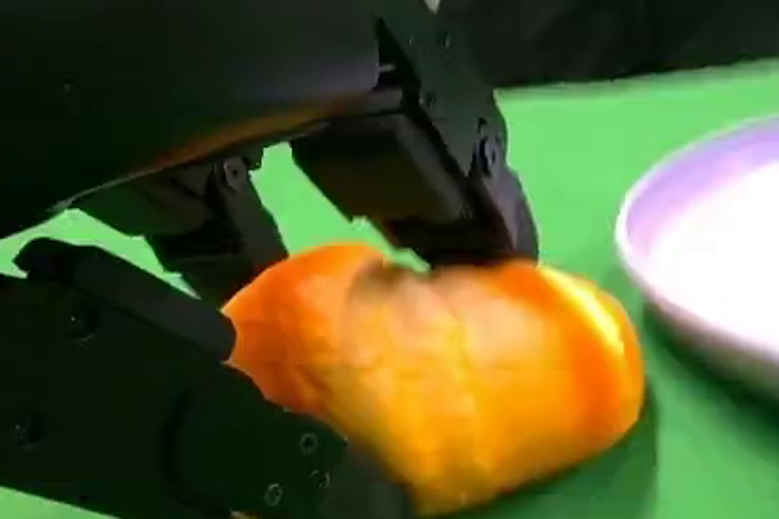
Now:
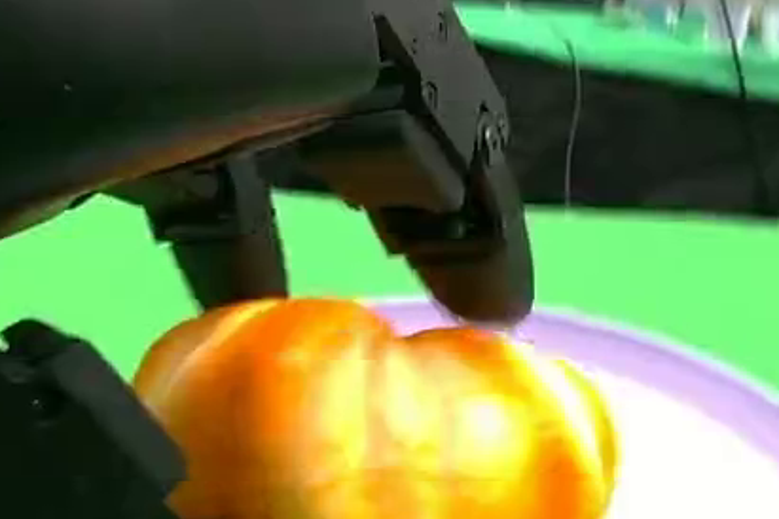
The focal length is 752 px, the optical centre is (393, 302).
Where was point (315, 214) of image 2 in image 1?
[647, 98]
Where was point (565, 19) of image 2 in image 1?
out of view
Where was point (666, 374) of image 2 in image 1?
out of view
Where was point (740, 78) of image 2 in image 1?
out of view
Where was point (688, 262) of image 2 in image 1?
out of view
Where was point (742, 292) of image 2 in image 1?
out of view
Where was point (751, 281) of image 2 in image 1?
out of view
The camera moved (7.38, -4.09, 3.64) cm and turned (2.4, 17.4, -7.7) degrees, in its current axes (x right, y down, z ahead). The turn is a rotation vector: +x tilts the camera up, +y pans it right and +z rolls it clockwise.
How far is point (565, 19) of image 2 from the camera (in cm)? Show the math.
In image 1: out of view, so can't triangulate
Depth ≈ 95.3 cm
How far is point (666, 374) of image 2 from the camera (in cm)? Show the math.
In image 1: out of view, so can't triangulate
Depth ≈ 24.7 cm
